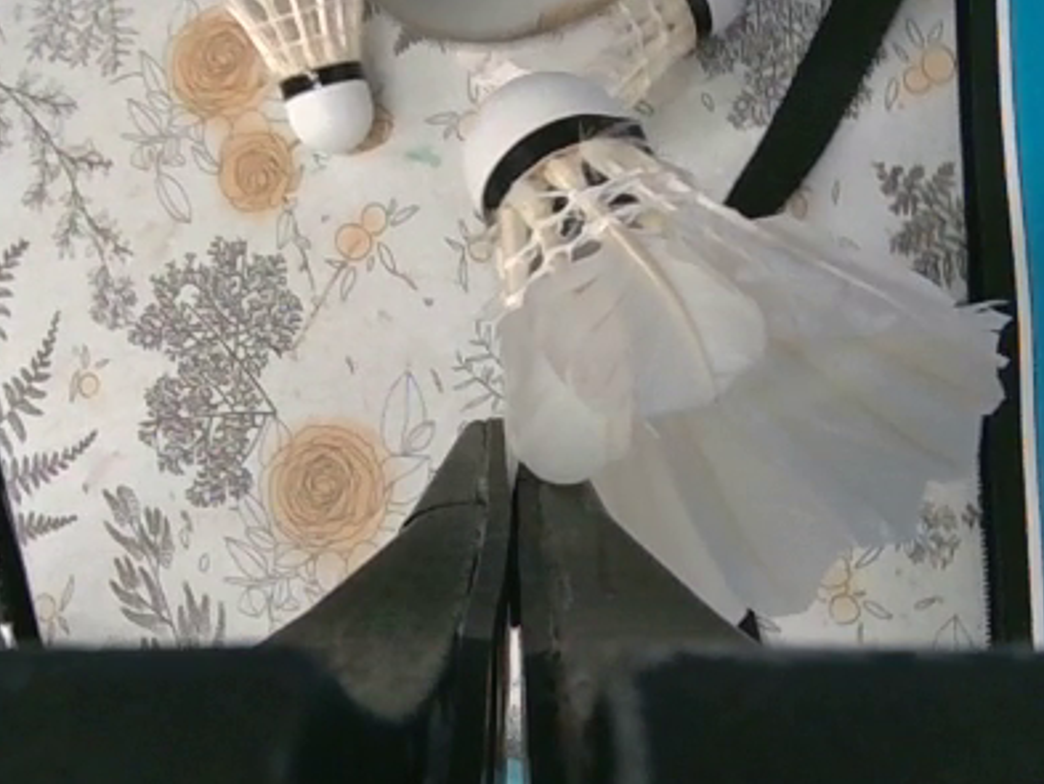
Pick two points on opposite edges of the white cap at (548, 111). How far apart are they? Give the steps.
Physical size ≈ 2.3 cm
Opposite edges: (463, 164), (597, 82)
Apparent size = √((597 - 463)² + (164 - 82)²) = 157 px
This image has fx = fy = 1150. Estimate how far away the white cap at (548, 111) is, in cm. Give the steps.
Depth = focal length × physical size / apparent size = 1150 × 2.3 / 157 = 16.8 cm
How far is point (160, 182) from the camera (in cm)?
38.4
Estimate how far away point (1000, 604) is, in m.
0.28
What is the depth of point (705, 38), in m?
0.35
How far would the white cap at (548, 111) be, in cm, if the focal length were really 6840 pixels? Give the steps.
Depth = focal length × physical size / apparent size = 6840 × 2.3 / 157 = 100.2 cm
